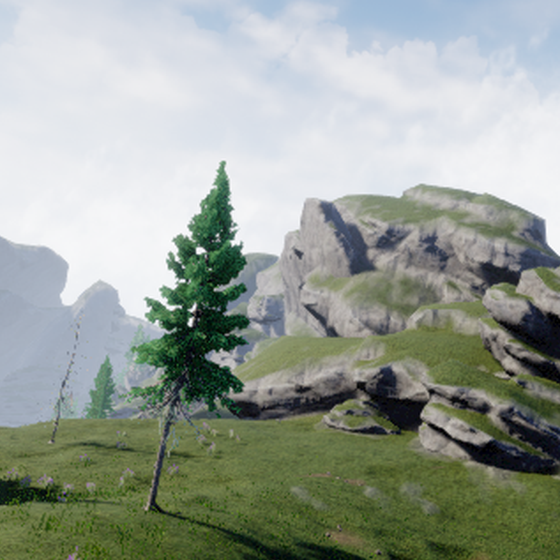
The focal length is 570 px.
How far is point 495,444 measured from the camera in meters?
40.2

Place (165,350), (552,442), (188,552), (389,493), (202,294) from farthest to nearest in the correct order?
(552,442)
(389,493)
(165,350)
(202,294)
(188,552)

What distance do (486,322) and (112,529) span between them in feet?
121

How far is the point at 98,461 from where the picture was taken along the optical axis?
38151 millimetres

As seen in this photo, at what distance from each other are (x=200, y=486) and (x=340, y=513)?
7838mm

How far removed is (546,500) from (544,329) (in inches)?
598

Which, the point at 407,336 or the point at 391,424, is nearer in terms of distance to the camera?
the point at 391,424

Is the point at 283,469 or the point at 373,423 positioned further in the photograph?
the point at 373,423

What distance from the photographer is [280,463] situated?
39.0m

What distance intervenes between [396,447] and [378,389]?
8491mm

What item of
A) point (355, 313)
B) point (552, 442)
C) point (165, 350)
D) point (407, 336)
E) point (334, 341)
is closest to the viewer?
point (165, 350)

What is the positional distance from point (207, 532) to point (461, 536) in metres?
14.8

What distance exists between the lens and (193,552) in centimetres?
2347

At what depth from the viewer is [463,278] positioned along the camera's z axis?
239ft

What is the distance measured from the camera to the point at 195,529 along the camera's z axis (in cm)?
2594

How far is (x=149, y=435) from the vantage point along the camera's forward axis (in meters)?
44.6

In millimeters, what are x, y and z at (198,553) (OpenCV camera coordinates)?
(-2585, 9753, 23484)

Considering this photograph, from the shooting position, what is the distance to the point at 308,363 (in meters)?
58.9

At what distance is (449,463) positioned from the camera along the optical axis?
41.0 meters

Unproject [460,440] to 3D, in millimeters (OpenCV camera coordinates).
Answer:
(13331, 11533, 41612)

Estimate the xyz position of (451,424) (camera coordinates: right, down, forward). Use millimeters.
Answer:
(12919, 10580, 42303)

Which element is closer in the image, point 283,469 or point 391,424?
point 283,469

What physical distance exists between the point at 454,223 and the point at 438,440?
127 feet
